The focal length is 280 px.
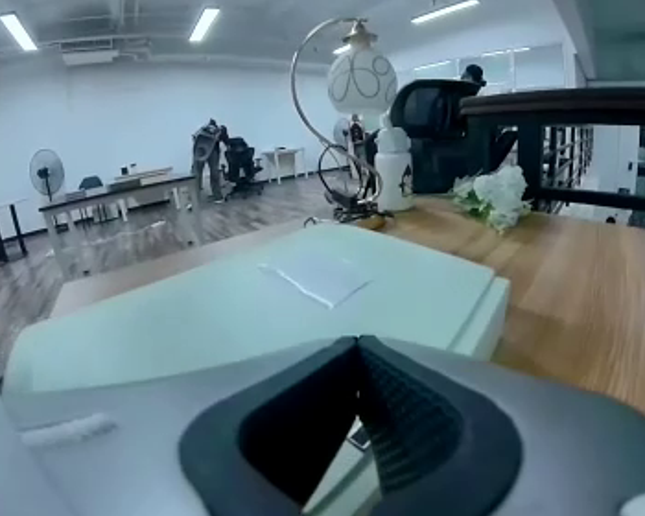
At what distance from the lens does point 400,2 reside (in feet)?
12.095

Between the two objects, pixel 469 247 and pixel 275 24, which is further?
pixel 275 24

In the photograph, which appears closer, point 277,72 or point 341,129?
point 277,72

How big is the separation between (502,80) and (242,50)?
502.5 centimetres

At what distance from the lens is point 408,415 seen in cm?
8.1

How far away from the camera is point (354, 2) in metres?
3.706

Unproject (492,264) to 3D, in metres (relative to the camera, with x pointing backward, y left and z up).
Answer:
(-0.334, -0.226, -0.016)

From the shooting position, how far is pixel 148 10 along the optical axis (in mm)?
3048

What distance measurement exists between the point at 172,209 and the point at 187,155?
1052mm

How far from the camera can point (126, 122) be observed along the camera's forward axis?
4.069 m

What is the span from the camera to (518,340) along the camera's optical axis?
0.700 ft

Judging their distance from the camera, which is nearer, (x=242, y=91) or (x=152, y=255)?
(x=152, y=255)

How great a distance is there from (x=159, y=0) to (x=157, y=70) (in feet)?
4.247

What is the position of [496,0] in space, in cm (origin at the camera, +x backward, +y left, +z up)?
(-275.3, -279.6, 409.2)

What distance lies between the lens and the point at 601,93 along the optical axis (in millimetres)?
332

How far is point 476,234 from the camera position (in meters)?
0.422

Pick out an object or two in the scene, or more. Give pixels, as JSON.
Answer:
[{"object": "wire-frame ornament", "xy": [358, 80]}]

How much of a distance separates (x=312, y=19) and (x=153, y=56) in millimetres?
3099
